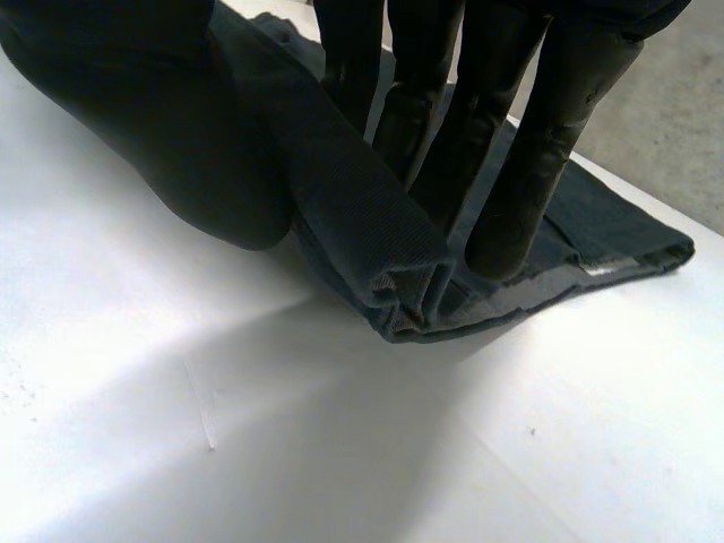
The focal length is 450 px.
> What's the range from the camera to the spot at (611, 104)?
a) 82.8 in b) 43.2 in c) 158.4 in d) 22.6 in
d)
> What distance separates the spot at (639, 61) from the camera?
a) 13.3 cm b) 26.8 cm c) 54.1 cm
c)
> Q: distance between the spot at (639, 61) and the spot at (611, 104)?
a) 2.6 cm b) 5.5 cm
b)
